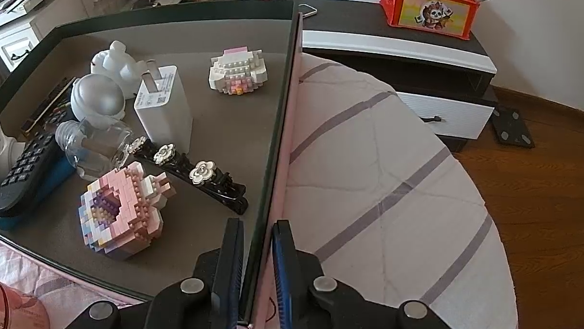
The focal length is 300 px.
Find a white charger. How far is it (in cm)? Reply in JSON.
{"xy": [160, 106], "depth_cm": 16.4}
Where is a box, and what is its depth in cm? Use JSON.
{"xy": [420, 9], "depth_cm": 79.0}
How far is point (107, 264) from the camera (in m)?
0.154
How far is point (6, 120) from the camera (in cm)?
22.0
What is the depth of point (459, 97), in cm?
82.1
